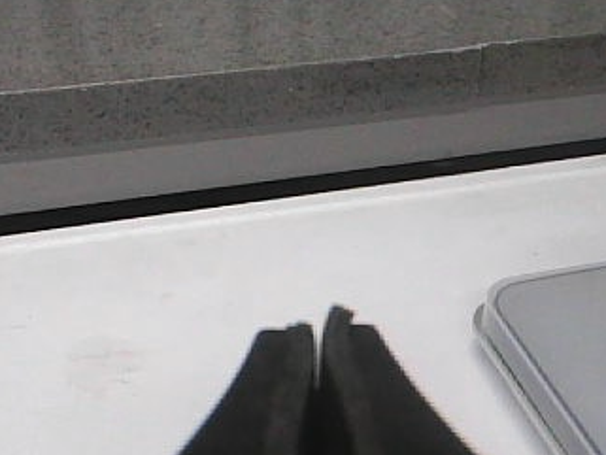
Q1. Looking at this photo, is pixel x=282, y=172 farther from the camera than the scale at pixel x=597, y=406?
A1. Yes.

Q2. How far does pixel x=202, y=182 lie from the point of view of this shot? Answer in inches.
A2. Pixel x=202, y=182 sits about 23.2 inches away.

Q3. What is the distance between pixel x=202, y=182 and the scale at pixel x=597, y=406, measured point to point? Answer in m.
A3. Close to 0.288 metres.

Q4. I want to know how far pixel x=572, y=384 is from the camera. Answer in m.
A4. Roughly 0.411 metres from the viewpoint.

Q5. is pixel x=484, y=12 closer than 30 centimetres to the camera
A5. No.

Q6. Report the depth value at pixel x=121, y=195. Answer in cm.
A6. Estimated at 58.0 centimetres.

